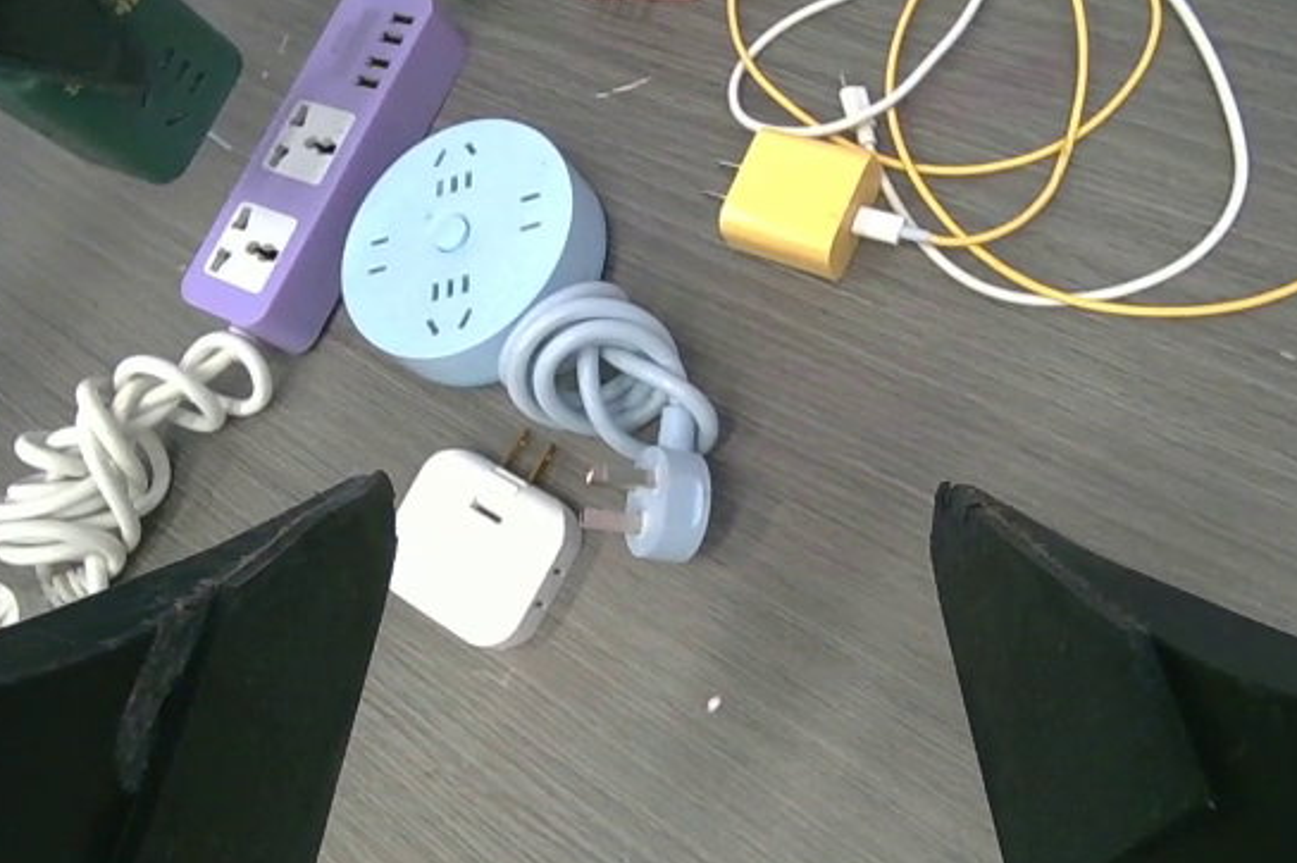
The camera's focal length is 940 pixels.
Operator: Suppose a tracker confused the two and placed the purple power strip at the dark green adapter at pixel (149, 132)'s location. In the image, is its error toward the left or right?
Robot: Left.
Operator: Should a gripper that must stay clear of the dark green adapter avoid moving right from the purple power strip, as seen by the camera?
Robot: No.
